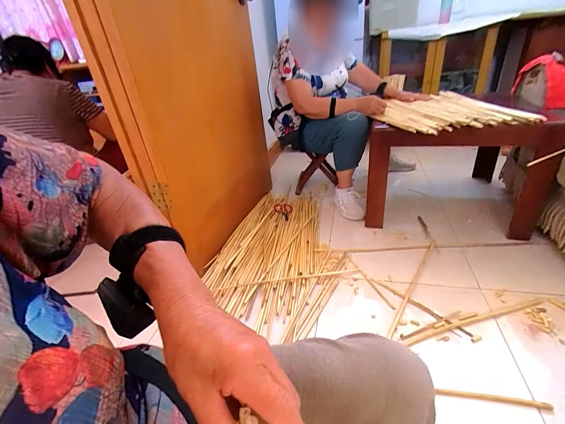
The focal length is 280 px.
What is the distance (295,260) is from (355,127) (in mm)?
611

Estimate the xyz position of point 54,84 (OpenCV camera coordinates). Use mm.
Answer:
(-945, -528, 1170)

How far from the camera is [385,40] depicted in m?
1.589

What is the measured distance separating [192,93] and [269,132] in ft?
1.617

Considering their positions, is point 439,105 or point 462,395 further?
point 439,105

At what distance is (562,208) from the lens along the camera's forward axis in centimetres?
87.1

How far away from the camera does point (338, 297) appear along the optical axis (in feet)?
3.038

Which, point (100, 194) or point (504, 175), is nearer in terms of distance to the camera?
point (100, 194)

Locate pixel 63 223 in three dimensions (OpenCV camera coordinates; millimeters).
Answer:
(-188, 10, 242)

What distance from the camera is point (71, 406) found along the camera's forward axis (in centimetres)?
17.4

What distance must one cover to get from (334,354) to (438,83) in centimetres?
199.2

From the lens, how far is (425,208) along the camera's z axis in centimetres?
128.8

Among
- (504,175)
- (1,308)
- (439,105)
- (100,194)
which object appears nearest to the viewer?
(1,308)

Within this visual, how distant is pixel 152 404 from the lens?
26.9 centimetres

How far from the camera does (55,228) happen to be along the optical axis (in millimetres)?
234

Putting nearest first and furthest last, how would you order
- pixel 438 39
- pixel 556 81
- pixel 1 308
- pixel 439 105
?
pixel 1 308
pixel 556 81
pixel 439 105
pixel 438 39

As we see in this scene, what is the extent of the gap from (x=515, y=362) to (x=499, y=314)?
0.136 m

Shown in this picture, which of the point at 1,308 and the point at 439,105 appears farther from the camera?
the point at 439,105

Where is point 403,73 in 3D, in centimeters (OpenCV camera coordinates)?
(77.0, -87.7, 178.7)

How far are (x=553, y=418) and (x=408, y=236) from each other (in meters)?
0.658

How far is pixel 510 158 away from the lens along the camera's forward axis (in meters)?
1.289

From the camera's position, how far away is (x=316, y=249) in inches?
43.95

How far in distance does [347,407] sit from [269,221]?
104.0 centimetres
